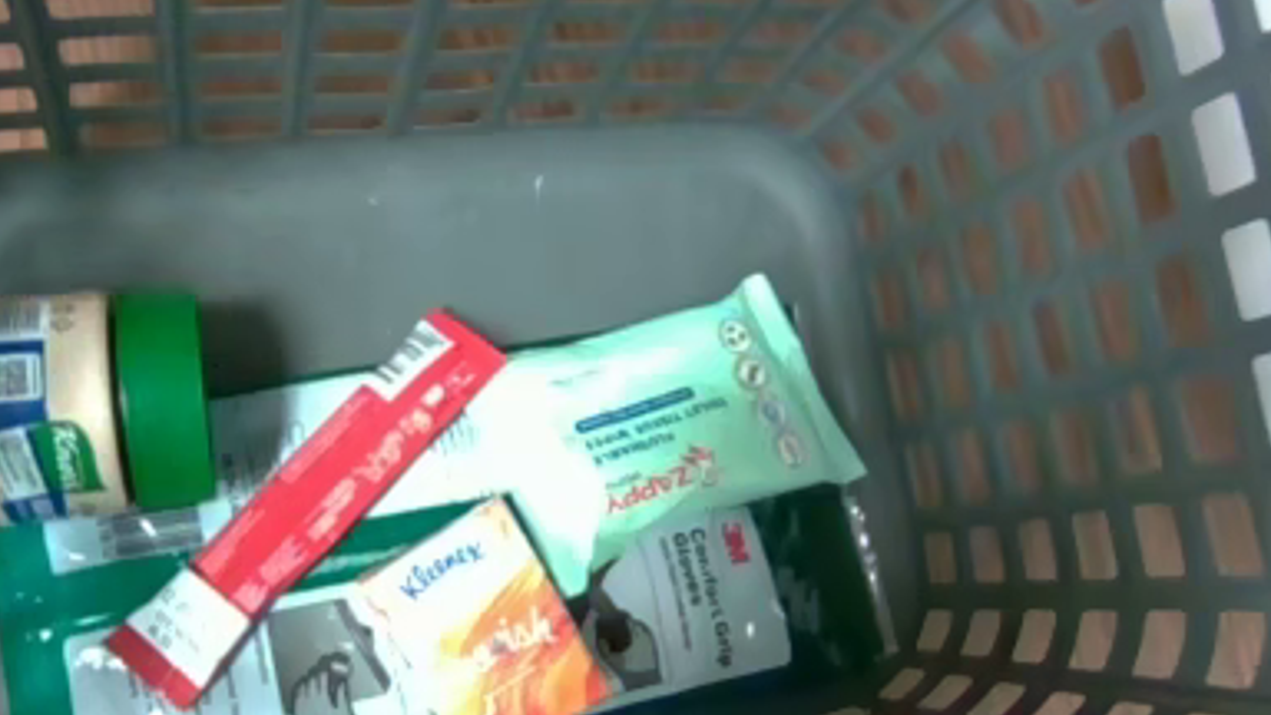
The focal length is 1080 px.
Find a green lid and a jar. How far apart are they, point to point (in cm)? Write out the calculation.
Green lid: pixel (150, 316), depth: about 30.4 cm
Jar: pixel (41, 388), depth: about 28.7 cm
Gap across the image: about 3.2 cm
Depth gap = 30.4 - 28.7 = 1.7 cm
Straight-line distance = sqrt(gap across the image^2 + depth gap^2) = sqrt(3.2^2 + 1.7^2) = 3.6 cm
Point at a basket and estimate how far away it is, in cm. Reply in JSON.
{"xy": [1100, 124], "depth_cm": 31.9}
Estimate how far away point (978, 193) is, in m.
0.37
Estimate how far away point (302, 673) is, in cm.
34.8
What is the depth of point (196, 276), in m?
0.37
